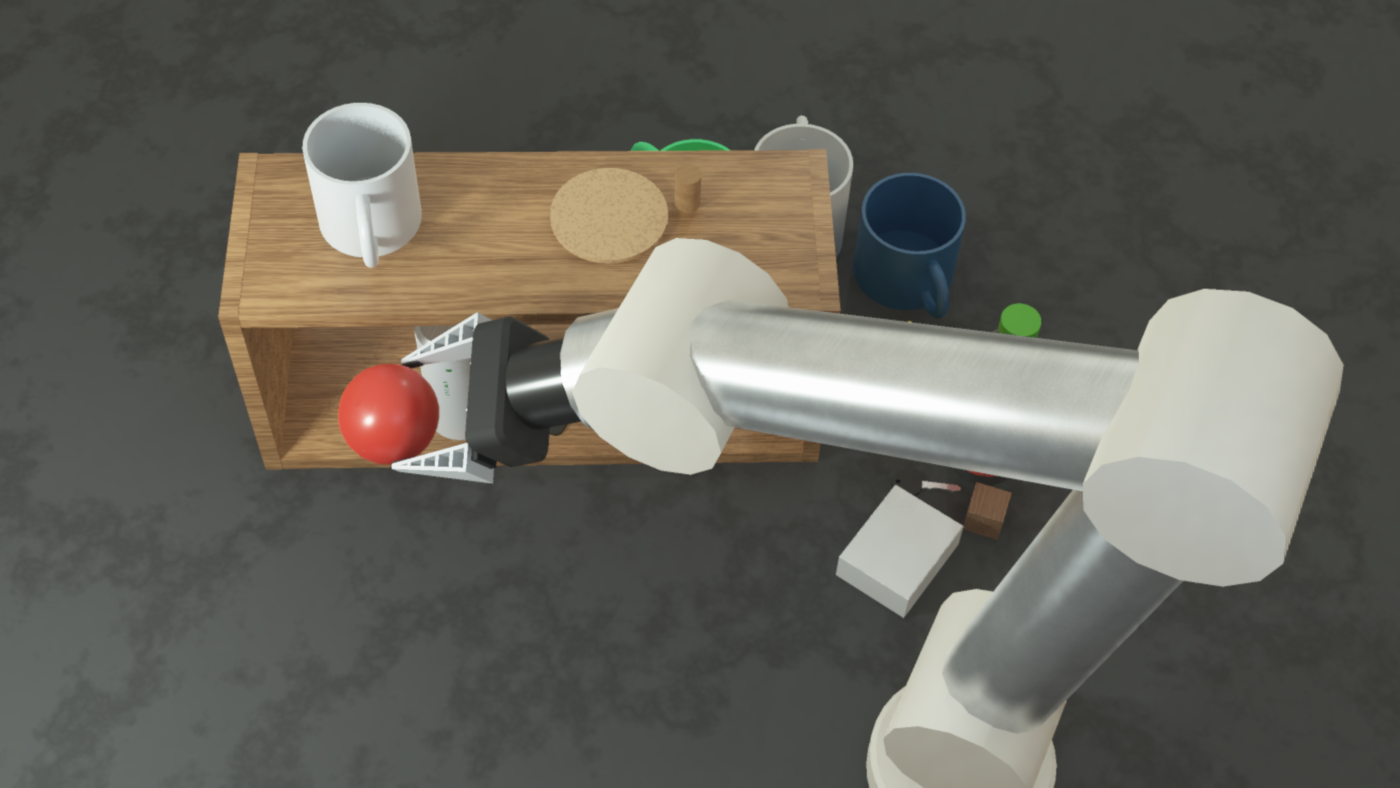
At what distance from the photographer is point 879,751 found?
1.418m

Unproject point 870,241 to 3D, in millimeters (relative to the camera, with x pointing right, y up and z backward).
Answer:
(145, 129, -1634)

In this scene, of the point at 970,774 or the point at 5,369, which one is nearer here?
the point at 970,774

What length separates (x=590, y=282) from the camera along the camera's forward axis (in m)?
1.425

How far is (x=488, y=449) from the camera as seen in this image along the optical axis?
51.29 inches

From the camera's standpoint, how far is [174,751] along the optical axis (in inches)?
56.70

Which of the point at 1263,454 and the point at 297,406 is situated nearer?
the point at 1263,454

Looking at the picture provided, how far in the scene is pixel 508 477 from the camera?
157.9 centimetres

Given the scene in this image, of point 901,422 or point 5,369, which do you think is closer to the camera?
point 901,422

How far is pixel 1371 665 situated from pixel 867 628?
39.4cm

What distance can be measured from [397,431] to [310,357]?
0.985ft

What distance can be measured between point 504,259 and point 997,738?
0.501 metres

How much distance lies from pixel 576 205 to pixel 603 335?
25.0 cm

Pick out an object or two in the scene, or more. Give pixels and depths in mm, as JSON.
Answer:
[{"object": "key", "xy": [916, 483], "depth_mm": 1582}, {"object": "block", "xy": [987, 511], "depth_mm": 1539}]

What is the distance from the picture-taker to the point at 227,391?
1617mm

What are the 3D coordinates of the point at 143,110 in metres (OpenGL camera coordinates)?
(-0.516, 0.263, -1.785)

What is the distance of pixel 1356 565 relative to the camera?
1.555 meters

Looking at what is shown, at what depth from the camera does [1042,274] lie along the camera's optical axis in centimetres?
170.8
